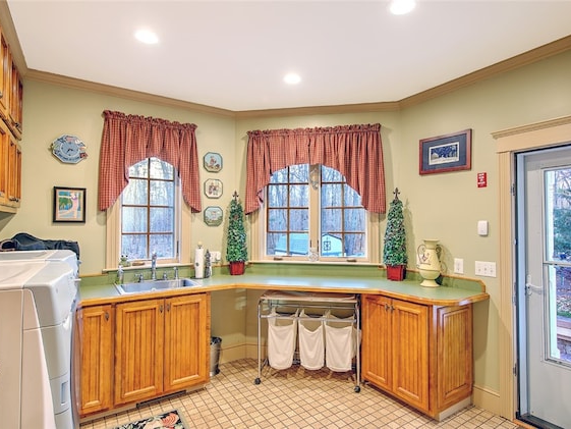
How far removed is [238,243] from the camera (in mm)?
3560

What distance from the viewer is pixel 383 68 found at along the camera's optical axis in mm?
2728

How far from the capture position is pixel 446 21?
82.1 inches

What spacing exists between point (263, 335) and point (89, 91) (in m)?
2.89

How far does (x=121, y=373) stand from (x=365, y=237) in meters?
2.47

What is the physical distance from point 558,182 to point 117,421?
3664mm

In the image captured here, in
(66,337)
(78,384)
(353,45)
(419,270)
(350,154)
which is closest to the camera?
(66,337)

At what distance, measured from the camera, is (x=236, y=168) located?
3.84 metres

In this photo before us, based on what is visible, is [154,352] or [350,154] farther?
[350,154]

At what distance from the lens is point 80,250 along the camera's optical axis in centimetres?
305

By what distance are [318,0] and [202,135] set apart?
2.08 m

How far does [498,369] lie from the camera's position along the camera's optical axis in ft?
8.62

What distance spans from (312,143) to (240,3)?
1801mm

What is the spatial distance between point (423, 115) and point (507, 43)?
0.96 m

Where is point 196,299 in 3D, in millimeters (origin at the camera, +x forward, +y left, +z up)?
(2951, 748, -718)

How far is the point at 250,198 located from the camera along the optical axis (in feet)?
12.2

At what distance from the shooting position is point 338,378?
3.24 metres

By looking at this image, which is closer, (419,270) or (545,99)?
(545,99)

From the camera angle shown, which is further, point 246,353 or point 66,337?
point 246,353

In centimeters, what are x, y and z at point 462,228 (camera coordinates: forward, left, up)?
(288, -151, -12)

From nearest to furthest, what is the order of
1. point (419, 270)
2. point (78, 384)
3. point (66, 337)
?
point (66, 337), point (78, 384), point (419, 270)

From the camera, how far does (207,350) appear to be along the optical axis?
3009 mm

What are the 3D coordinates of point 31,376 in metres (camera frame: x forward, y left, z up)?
(1.25, 0.90, -0.57)
